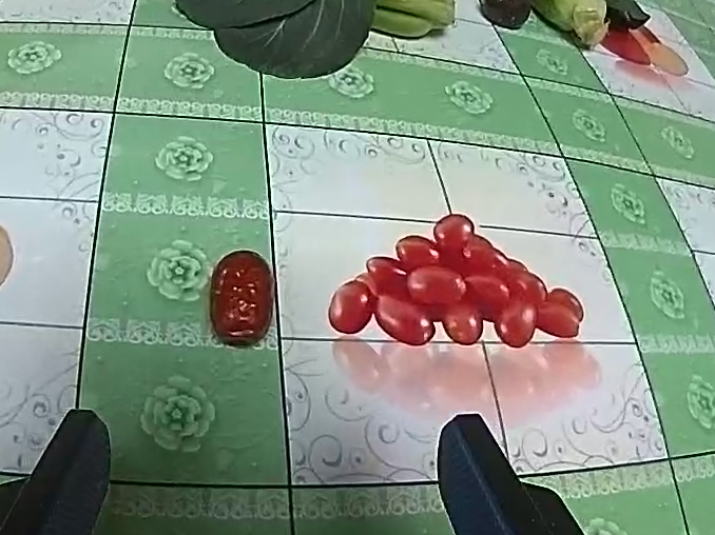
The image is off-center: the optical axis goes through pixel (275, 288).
**What translation vector, in m, points from the camera to the red date? Axes: x right, y down, z forward.**
-0.009, 0.007, 0.186

